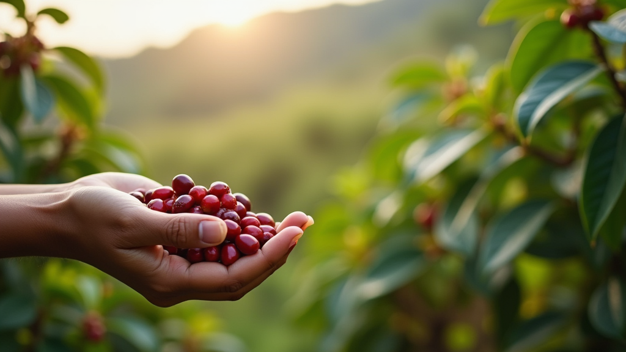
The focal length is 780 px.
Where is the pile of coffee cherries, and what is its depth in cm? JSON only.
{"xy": [217, 206], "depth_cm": 65.0}
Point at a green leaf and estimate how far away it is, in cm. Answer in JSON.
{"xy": [551, 91], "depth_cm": 72.8}
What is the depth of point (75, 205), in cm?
61.9
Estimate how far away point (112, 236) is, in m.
0.598
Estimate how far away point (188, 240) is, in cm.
57.5
